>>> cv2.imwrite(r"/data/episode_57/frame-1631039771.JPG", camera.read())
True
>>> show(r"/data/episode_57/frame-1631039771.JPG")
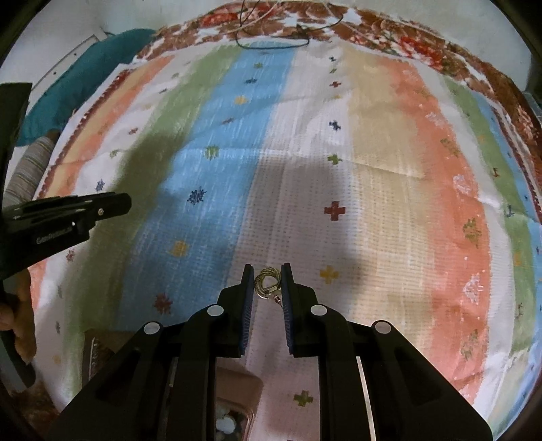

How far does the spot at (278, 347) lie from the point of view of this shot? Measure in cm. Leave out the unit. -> 14.6
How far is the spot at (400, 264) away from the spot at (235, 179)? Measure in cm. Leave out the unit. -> 18.3
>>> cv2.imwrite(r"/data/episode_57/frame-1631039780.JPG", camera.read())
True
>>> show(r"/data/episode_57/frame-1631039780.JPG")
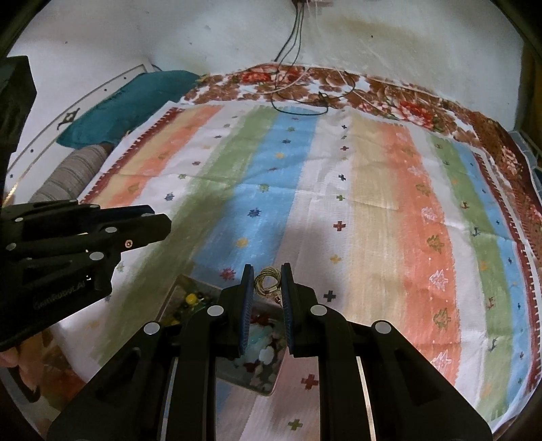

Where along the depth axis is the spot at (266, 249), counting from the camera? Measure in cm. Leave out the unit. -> 30.6
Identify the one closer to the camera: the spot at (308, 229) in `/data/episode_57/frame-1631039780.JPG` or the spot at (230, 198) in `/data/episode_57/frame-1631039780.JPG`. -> spot at (308, 229) in `/data/episode_57/frame-1631039780.JPG`
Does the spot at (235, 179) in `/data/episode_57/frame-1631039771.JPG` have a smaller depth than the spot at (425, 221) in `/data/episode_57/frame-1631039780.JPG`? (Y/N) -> Y
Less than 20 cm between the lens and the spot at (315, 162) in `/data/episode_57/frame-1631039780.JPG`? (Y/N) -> N
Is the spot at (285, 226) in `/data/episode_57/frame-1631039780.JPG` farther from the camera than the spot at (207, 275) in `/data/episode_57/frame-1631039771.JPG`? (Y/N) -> Y
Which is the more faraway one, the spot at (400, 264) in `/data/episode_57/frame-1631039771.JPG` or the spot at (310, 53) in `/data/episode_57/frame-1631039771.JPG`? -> spot at (310, 53) in `/data/episode_57/frame-1631039771.JPG`
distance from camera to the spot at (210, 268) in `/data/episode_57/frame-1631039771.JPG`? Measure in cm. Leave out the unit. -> 18.0
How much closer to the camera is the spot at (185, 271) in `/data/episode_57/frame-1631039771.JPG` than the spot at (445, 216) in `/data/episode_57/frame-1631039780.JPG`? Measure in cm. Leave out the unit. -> 13.1
